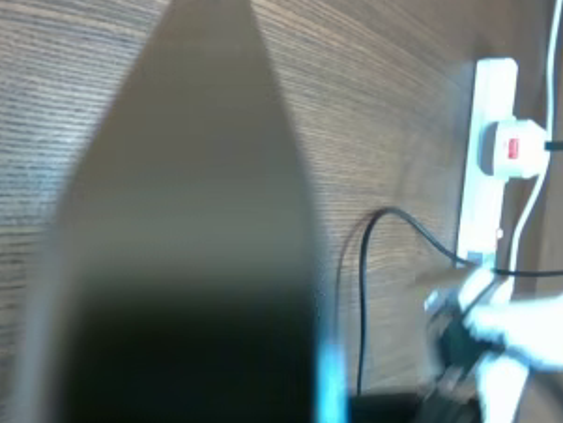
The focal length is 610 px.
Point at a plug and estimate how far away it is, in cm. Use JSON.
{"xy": [519, 158], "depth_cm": 50.9}
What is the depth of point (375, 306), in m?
0.42
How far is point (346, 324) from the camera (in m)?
0.39
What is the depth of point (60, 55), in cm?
19.6
